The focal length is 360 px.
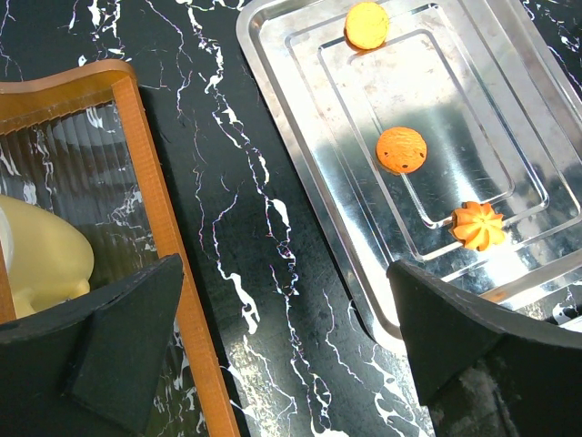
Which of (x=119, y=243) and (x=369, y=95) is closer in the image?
(x=119, y=243)

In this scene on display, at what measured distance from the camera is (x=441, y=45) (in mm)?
336

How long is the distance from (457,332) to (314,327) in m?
0.211

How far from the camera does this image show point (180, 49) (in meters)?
0.338

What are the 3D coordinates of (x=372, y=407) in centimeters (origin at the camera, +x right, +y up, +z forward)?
(6.4, -14.9, 28.3)

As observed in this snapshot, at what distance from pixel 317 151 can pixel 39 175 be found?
24.9 centimetres

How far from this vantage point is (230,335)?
0.293 metres

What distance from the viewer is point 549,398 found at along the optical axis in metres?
0.062

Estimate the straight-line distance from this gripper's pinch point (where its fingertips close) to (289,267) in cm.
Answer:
15.4

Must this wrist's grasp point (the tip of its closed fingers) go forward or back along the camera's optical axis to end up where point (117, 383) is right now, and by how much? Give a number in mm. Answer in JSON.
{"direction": "back", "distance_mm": 58}

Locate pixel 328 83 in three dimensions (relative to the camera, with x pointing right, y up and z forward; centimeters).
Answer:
(3.4, 12.9, 33.0)

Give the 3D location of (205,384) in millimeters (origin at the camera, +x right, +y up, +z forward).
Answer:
(-65, -122, 265)

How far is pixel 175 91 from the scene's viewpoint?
1.085 feet

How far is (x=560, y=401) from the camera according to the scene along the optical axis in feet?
0.198

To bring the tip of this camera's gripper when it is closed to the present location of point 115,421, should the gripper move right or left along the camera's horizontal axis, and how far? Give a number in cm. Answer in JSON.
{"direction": "left", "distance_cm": 4.4}

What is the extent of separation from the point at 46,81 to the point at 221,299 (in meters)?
0.233

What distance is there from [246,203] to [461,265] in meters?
0.192

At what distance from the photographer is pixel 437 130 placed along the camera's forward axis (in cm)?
32.1

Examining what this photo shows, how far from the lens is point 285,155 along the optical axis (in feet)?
1.046

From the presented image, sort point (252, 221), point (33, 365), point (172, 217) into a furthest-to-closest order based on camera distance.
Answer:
1. point (252, 221)
2. point (172, 217)
3. point (33, 365)

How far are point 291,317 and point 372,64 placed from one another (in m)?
0.244

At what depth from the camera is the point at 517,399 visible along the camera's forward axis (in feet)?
0.227

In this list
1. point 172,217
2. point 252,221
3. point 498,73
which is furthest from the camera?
point 498,73

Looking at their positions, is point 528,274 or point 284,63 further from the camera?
point 284,63

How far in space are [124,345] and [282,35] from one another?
0.325 meters

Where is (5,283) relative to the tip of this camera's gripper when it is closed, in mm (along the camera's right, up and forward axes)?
(-122, -7, 2)
